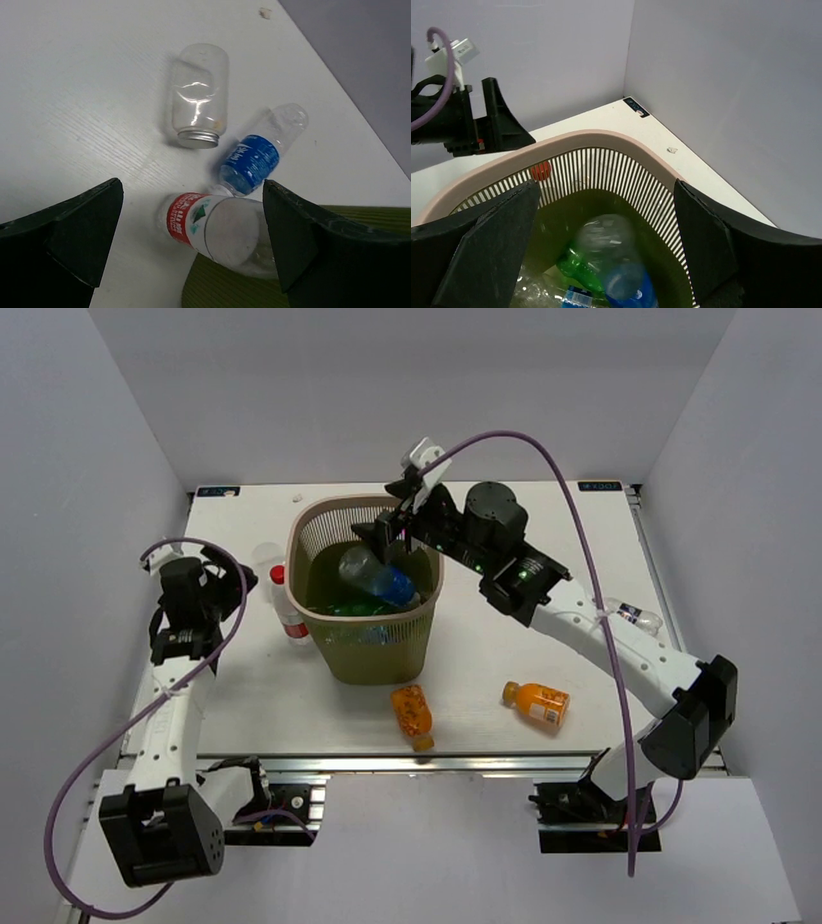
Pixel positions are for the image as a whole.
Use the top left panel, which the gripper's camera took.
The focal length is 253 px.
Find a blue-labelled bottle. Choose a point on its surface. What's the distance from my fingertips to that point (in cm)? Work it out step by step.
Where the fingertips would meet: at (191, 184), depth ≈ 14.9 cm
Blue-labelled bottle: at (254, 159), depth ≈ 34.4 cm
Ahead = object depth - fingertip depth = 34.4 - 14.9 = 19.5 cm
Right of the fingertips ≈ 7.8 cm
Down from the fingertips ≈ -1.3 cm
Total distance = sqrt(ahead^2 + right^2 + down^2) = sqrt(19.5^2 + 7.8^2 + (-1.3)^2) = 21.0 cm
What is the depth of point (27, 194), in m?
0.26
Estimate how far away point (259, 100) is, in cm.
43.9
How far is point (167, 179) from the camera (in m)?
0.34
